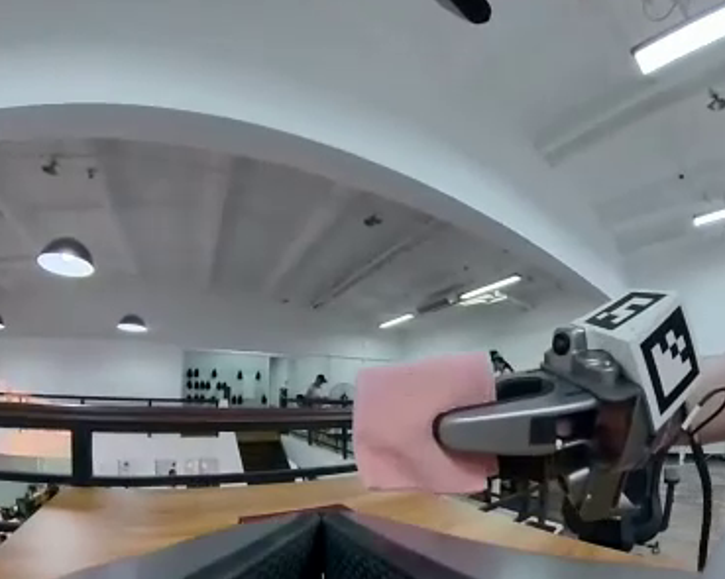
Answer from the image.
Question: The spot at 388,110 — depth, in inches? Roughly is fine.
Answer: 70 inches from the camera.

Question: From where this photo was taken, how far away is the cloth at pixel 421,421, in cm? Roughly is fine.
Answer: About 19 centimeters from the camera.

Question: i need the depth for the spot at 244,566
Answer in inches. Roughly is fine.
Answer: Estimated at 2 inches.

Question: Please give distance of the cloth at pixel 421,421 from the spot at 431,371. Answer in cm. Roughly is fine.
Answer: approx 3 centimeters

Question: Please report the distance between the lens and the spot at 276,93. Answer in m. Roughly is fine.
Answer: It's 1.34 meters away.

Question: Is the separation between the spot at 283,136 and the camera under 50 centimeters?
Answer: no

